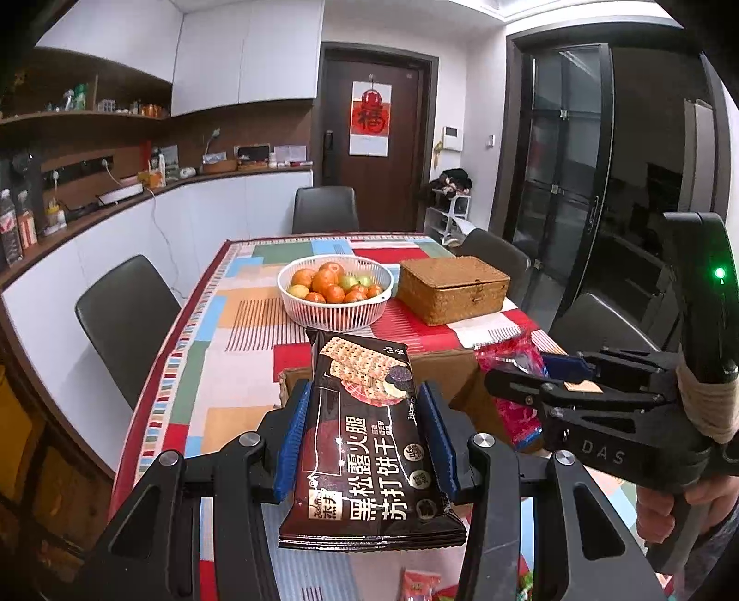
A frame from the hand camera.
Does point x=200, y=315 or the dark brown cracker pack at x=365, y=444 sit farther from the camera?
Point x=200, y=315.
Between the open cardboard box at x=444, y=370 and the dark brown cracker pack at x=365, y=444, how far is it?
About 23.1 cm.
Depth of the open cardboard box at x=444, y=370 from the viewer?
About 30.8 cm.
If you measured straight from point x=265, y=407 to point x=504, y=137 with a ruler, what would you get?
About 205.1 cm.
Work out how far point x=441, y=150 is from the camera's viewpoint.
About 205.4 cm.
